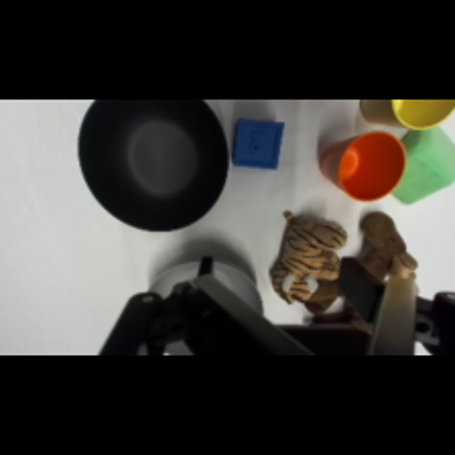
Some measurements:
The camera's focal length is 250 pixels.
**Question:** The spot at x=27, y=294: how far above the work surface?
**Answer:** roughly 0.0 centimetres

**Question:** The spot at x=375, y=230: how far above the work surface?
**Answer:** roughly 3.1 centimetres

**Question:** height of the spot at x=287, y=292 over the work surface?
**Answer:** roughly 5.2 centimetres

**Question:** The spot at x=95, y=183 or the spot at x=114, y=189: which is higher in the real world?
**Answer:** the spot at x=95, y=183

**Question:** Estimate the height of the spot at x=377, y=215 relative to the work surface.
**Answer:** roughly 2.2 centimetres

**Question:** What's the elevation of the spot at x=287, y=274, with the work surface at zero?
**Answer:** roughly 4.1 centimetres

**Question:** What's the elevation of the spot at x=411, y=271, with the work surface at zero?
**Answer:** roughly 6.5 centimetres

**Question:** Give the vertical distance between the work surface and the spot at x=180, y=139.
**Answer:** roughly 0.0 centimetres

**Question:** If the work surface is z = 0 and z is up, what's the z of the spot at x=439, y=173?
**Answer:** roughly 4.7 centimetres

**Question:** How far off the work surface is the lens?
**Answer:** roughly 36.9 centimetres

